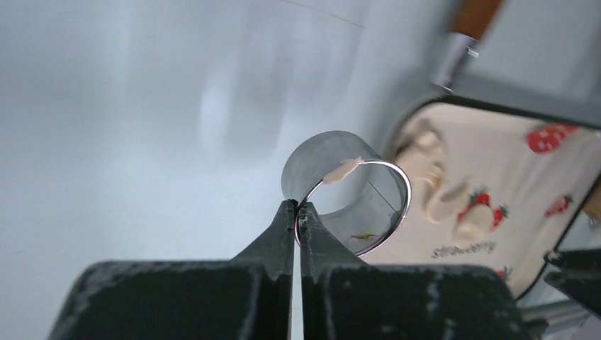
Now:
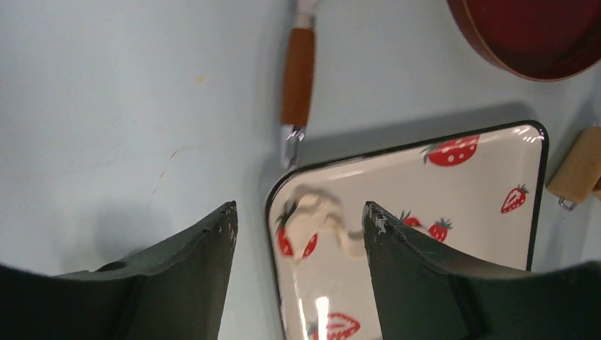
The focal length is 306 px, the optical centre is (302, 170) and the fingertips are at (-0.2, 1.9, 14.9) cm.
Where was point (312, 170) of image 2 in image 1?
[449, 105]
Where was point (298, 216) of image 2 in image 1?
[414, 153]
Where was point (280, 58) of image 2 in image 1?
out of view
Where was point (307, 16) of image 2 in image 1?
out of view
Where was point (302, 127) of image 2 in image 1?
[477, 41]
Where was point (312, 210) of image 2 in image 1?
[427, 152]
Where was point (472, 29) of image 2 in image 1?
out of view
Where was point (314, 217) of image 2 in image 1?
[427, 159]
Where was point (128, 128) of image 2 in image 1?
out of view
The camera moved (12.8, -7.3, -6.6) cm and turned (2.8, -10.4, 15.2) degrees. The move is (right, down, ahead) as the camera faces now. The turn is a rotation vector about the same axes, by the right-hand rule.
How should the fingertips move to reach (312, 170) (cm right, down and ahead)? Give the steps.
In image 1: (449, 105)
Lens distortion: small
With the camera's turn undone = (449, 105) rotated by (-2.8, 10.4, -15.2) degrees = (498, 67)
Disparity in x = 498 - 312 = 186 px
Pixels from centre = 498 - 302 = 196 px
Depth = (focal length · move right - pixels from centre · move ahead) / disparity = (306 · 12.8 - 196 · (-6.6)) / 186 = (3916.8 - (-1293.6)) / 186 = 5210.4 / 186 = 28.0 cm
Right of the camera = (x - centre x) · depth / focal length = (312 - 302) · 28.0 / 306 = 0.9 cm
Down from the camera = (y - centre y) · depth / focal length = (170 - 170) · 28.0 / 306 = 0.0 cm
Offset = (right, down, depth) - fingertips = (0.9, 0.0, 28.0) - (-0.2, 1.9, 14.9) = (1.1, -1.9, 13.1) cm
Between the fingers? no
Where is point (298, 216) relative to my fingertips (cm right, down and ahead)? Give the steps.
In image 1: (414, 153)
Lens distortion: small
With the camera's turn undone = (414, 153) rotated by (-2.8, 10.4, -15.2) degrees = (474, 128)
Disparity in x = 474 - 298 = 176 px
Pixels from centre = 474 - 302 = 172 px
Depth = (focal length · move right - pixels from centre · move ahead) / disparity = (306 · 12.8 - 172 · (-6.6)) / 176 = (3916.8 - (-1135.2)) / 176 = 5052 / 176 = 28.7 cm
Right of the camera = (x - centre x) · depth / focal length = (298 - 302) · 28.7 / 306 = -0.4 cm
Down from the camera = (y - centre y) · depth / focal length = (216 - 170) · 28.7 / 306 = 4.3 cm
Offset = (right, down, depth) - fingertips = (-0.4, 4.3, 28.7) - (-0.2, 1.9, 14.9) = (-0.2, 2.4, 13.8) cm
Between the fingers? no
